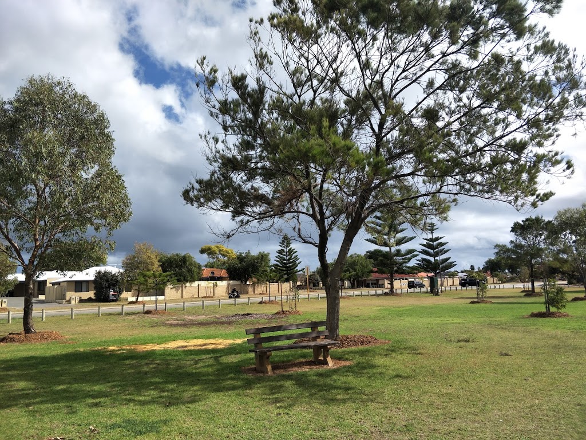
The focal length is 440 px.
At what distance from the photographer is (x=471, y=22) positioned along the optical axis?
8.53 m

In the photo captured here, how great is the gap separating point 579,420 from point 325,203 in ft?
20.7

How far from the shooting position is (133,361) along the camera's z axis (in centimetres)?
891

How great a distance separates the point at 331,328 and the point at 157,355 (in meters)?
3.88

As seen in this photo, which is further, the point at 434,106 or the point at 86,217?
the point at 86,217

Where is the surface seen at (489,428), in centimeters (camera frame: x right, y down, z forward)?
(200, 213, 447)

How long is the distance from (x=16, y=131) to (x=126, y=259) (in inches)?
1355

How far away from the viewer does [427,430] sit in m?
4.46

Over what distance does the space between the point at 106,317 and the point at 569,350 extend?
2093 cm

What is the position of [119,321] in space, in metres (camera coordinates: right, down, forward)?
(-8.03, 4.71, 20.34)

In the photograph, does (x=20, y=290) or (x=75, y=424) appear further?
(x=20, y=290)

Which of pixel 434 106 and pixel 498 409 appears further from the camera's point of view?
pixel 434 106

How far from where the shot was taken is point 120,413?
515 centimetres

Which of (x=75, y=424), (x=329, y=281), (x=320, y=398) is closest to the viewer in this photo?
(x=75, y=424)

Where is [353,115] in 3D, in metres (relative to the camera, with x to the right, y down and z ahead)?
(1.27, -2.20, 9.26)

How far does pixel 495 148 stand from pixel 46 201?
38.5 feet

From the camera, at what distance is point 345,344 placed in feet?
33.1

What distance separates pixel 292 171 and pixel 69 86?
8939 millimetres

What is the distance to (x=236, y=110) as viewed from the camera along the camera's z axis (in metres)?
9.00

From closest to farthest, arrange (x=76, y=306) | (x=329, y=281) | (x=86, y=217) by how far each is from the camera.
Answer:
1. (x=329, y=281)
2. (x=86, y=217)
3. (x=76, y=306)

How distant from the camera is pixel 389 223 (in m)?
11.2

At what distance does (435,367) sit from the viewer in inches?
295

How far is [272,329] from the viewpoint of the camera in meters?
8.19
